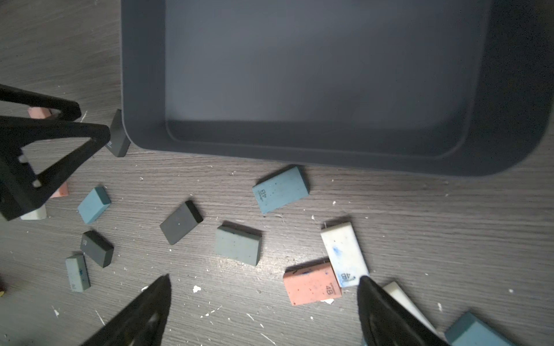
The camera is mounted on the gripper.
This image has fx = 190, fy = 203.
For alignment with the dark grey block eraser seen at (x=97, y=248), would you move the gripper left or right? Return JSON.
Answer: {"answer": "left"}
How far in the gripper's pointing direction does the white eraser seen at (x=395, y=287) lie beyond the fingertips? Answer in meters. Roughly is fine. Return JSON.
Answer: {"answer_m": 0.04}
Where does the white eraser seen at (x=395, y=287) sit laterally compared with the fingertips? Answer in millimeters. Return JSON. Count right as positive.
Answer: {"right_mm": 98}
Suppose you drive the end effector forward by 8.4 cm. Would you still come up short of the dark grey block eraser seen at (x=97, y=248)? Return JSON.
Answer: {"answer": true}
